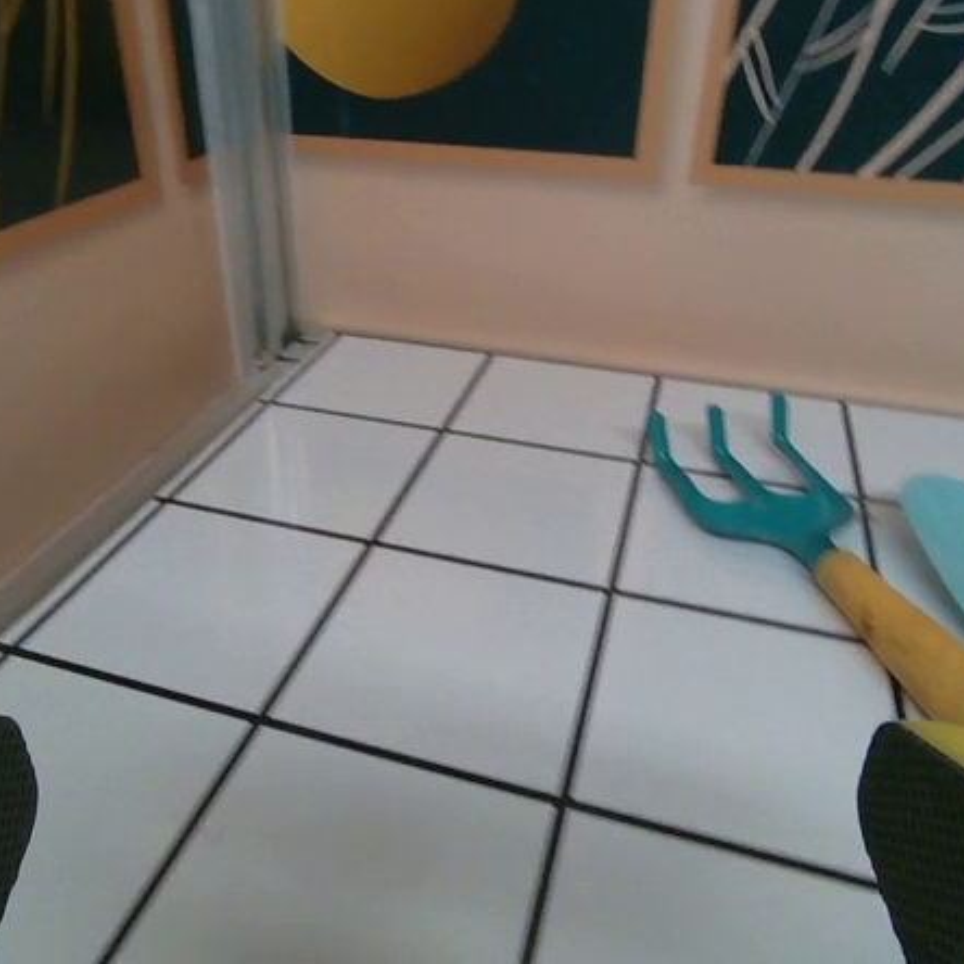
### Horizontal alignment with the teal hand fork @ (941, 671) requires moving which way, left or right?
With respect to the fingers, the teal hand fork @ (941, 671) is located on the right.

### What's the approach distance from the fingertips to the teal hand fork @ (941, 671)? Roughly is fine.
For the fingertips to be even with the teal hand fork @ (941, 671), the arm must advance 14 cm.

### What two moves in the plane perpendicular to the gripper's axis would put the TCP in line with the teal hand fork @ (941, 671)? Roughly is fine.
To line the gripper up with the teal hand fork @ (941, 671) in its own frame, it should move 16 cm to the right and 11 cm down.

